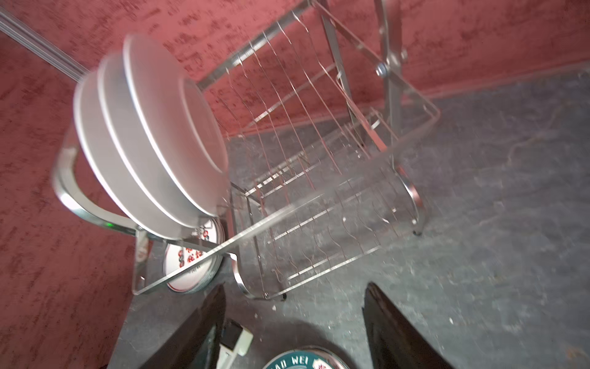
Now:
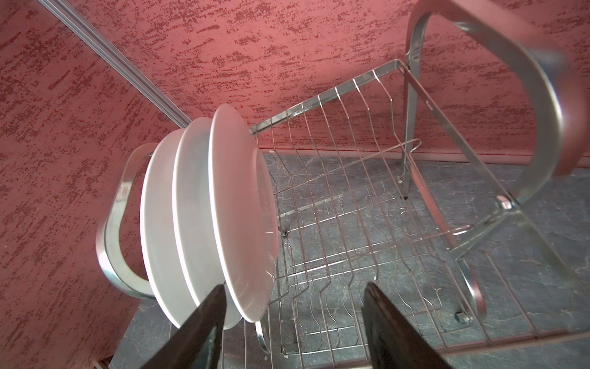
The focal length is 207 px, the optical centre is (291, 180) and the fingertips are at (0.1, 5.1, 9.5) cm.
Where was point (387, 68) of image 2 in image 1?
[303, 6]
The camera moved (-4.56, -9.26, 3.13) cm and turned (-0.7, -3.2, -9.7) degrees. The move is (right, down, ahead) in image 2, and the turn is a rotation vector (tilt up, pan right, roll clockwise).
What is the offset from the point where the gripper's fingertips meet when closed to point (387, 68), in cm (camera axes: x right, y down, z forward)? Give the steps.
Same point in image 1: (303, 6)
Lens distortion: small, but non-square pixels can throw off triangulation
Estimated depth ≈ 24.5 cm
Right of the camera ≈ 11.4 cm
Down from the camera ≈ -12.4 cm
Offset = (right, down, depth) - fingertips = (11.4, -12.4, 24.5) - (0.1, 5.1, 9.5) = (11.3, -17.5, 15.0) cm
Would the fingertips close on that exact spot? no
